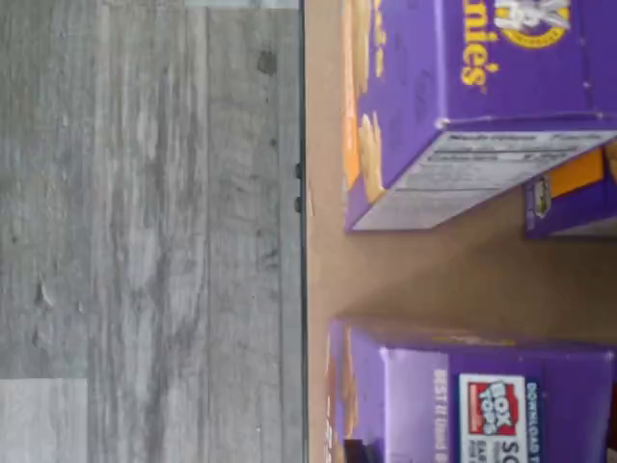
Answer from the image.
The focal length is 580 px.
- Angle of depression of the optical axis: 83°
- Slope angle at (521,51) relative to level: 2°
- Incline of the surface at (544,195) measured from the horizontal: 89°
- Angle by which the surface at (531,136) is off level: 89°
